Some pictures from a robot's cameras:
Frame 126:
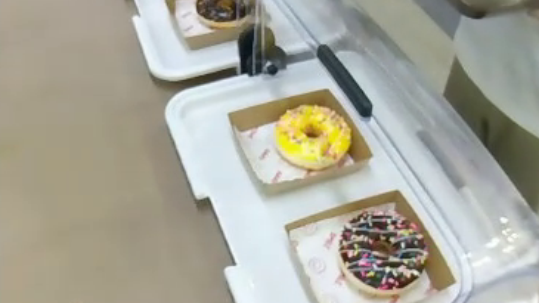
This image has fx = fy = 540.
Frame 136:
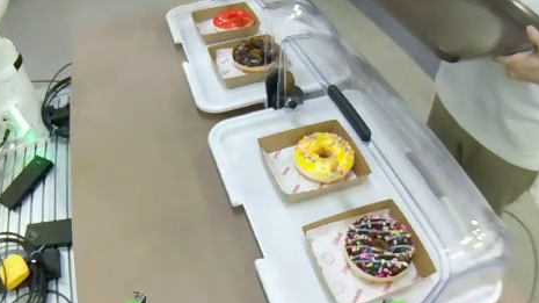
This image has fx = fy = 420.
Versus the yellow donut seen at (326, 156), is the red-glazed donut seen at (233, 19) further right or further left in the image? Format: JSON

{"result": "left"}

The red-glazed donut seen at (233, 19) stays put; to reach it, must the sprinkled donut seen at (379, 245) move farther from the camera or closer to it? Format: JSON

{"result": "farther"}

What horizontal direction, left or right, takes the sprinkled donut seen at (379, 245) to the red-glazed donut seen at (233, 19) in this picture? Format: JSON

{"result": "left"}

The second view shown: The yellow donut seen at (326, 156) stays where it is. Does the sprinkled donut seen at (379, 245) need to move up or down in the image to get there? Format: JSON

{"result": "up"}

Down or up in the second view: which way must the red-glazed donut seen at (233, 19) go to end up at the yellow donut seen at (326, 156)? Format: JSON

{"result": "down"}

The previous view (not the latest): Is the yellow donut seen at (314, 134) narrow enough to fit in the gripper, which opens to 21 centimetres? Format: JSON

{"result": true}

